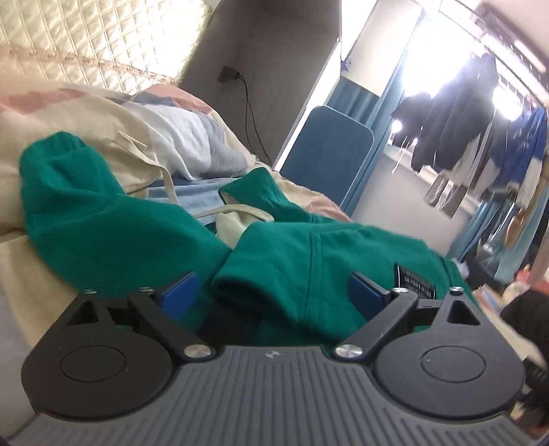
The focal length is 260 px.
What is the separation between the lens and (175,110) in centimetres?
36.3

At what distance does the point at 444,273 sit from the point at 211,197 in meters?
0.380

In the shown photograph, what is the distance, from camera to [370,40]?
1.693 meters

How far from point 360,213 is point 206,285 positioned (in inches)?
86.69

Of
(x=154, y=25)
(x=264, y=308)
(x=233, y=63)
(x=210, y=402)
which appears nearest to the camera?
(x=210, y=402)

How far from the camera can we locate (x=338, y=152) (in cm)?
126.6

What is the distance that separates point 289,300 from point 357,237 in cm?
14.1

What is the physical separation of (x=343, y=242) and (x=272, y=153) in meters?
1.133

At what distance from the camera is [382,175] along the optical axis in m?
2.095

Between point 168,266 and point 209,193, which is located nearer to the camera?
point 168,266

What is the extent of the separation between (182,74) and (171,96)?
42.5 cm

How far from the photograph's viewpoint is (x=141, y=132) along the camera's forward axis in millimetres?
291

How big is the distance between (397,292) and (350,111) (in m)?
2.126

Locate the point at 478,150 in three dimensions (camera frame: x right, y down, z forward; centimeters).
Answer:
(140.4, -45.4, 133.4)

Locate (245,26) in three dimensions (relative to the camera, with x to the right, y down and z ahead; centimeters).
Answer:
(-15.8, -97.6, 105.2)

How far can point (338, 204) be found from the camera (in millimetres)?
1300

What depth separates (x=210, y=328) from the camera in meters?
0.152

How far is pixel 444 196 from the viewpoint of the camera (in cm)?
171.3

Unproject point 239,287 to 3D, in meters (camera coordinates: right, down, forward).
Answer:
(-0.026, 0.050, 0.174)

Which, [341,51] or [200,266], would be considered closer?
[200,266]

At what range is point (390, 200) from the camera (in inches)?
84.49

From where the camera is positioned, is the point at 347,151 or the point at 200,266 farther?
the point at 347,151

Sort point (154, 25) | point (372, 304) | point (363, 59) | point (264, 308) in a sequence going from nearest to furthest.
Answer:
point (372, 304) < point (264, 308) < point (154, 25) < point (363, 59)
